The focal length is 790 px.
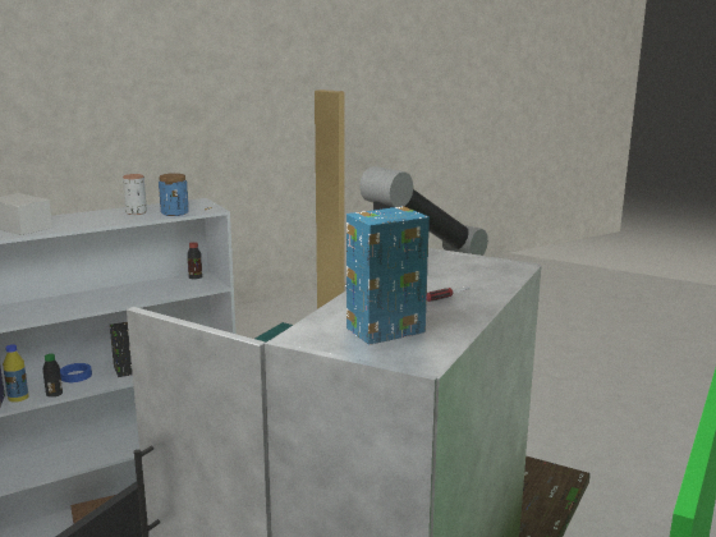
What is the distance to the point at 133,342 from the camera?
123.4 cm

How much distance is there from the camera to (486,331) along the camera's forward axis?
116.2 centimetres

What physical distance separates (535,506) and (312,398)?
2.844 feet

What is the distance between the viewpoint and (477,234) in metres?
1.791

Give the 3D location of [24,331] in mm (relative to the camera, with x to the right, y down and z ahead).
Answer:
(-1076, 205, 2611)

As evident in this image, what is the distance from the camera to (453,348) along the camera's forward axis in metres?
1.084

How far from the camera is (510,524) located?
60.03 inches

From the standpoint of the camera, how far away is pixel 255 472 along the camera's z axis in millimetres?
1167

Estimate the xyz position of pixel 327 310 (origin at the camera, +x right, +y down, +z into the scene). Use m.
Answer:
(-0.046, 0.064, 1.220)

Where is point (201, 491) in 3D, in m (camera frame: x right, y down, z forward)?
(-0.244, 0.348, 1.245)

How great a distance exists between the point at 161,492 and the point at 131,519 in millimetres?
374

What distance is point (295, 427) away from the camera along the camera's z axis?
1116 mm

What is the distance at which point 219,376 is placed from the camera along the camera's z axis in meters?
1.153

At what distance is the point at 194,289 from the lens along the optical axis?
8.824 feet
